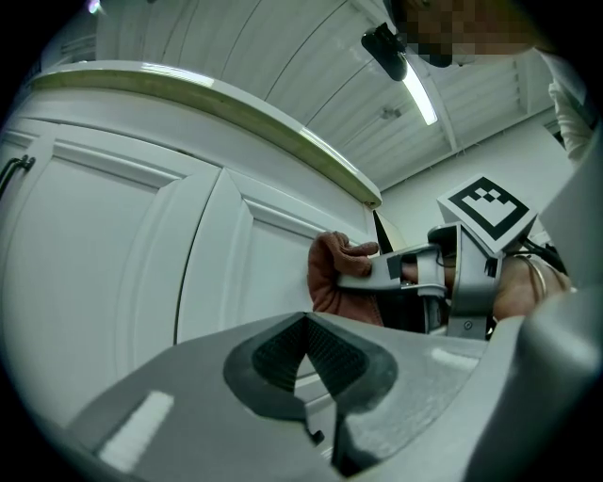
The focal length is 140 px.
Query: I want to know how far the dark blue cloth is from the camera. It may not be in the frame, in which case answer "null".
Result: null
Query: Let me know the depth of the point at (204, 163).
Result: ~129 mm
